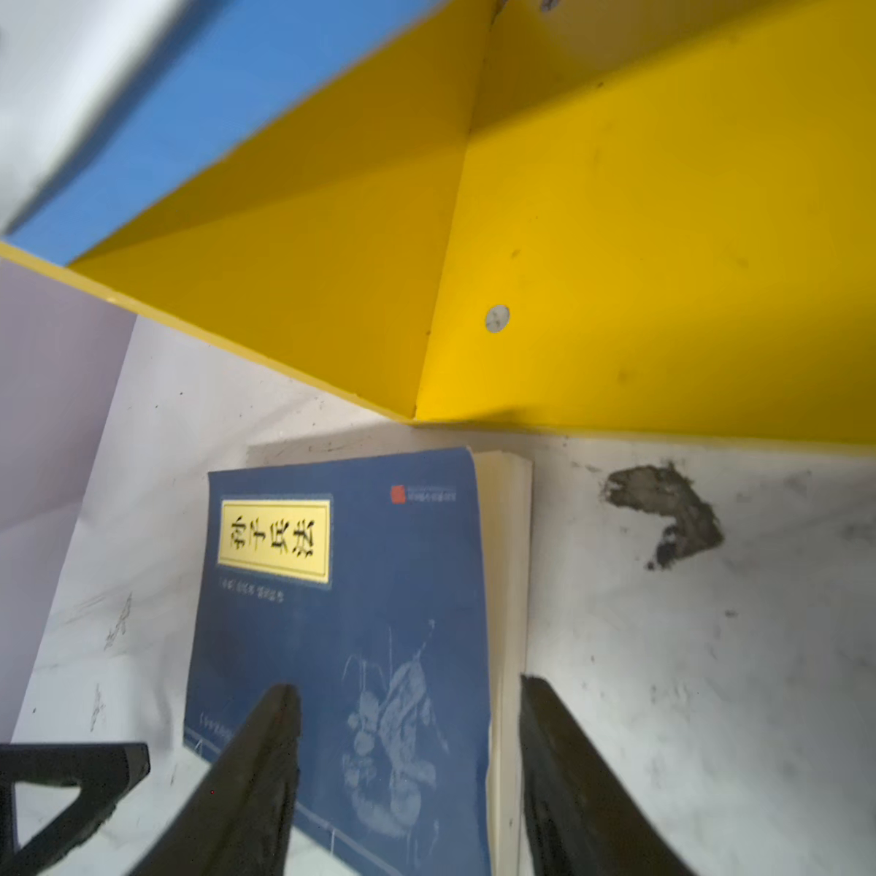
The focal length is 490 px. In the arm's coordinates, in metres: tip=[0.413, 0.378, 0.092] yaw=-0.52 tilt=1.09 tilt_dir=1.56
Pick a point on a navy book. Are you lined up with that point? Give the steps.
Navy book: at (348, 597)
Where the gripper would land if lowered vertically: (566, 686)
Gap right in the picture ≈ -0.072 m
Gap up in the picture ≈ 0.028 m
Picture right, in the arm's axes = (cos(yaw), sin(yaw)) = (cos(-0.52), sin(-0.52)) = (0.868, -0.497)
Picture up, in the arm's axes = (-sin(yaw), cos(yaw)) = (0.497, 0.868)
Move = gap right × picture right + gap up × picture up = -0.072 × (0.868, -0.497) + 0.028 × (0.497, 0.868) = (-0.049, 0.060) m
New position = tip + move = (0.413, 0.378) + (-0.049, 0.060) = (0.364, 0.438) m
Distance to move = √((-0.049)² + 0.060²) = 0.077 m
Lined up (within 0.02 m)? 0.077 ≥ 0.02, so no
